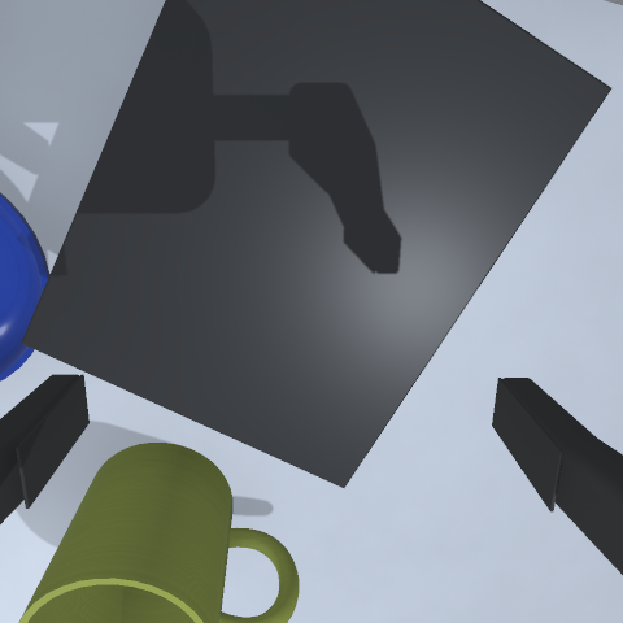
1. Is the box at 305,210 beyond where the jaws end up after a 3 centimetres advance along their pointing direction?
yes
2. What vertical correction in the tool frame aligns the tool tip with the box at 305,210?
up: 3.5 centimetres
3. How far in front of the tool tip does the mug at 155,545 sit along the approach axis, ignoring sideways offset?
7.7 centimetres
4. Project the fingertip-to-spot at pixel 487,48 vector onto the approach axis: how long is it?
6.6 centimetres
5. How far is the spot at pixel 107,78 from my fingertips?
19.0 centimetres
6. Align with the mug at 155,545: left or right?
left
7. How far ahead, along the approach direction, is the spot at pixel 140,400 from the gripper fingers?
15.2 centimetres
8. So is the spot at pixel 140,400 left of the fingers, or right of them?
left
